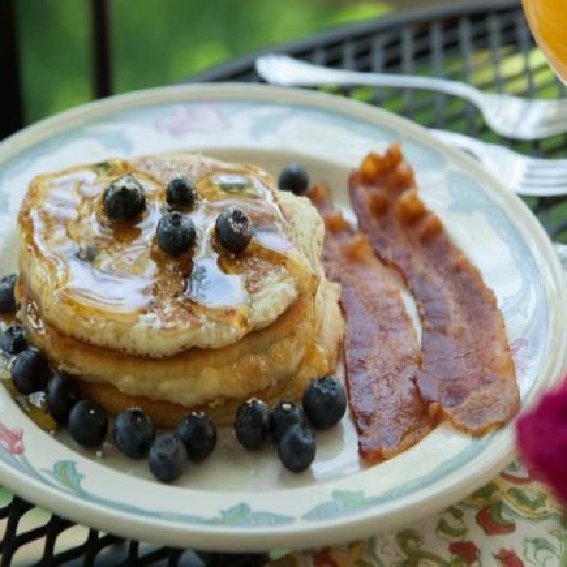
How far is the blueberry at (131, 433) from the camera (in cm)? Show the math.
Endpoints: (134, 407), (134, 459)
Physical size ≈ 2.0 cm
Apparent size = 459 − 407 = 52 px
Focal length ≈ 1810 px
Distance from the camera = focal length × physical size ÷ apparent size = 1810 × 2.0 ÷ 52 = 69.6 cm
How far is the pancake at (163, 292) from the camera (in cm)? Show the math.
Endpoints: (19, 262), (320, 249)
Physical size ≈ 11.9 cm
Apparent size = √((320 − 19)² + (262 − 249)²) = 301 px
Distance from the camera = focal length × physical size ÷ apparent size = 1810 × 11.9 ÷ 301 = 71.6 cm
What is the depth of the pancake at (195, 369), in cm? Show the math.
Endpoints: (29, 339), (341, 333)
Physical size ≈ 12.1 cm
Apparent size = √((341 − 29)² + (339 − 333)²) = 312 px
Distance from the camera = focal length × physical size ÷ apparent size = 1810 × 12.1 ÷ 312 = 70.2 cm
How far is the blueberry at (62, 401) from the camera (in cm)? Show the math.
Endpoints: (62, 372), (62, 425)
Physical size ≈ 2.1 cm
Apparent size = 425 − 372 = 53 px
Distance from the camera = focal length × physical size ÷ apparent size = 1810 × 2.1 ÷ 53 = 71.7 cm
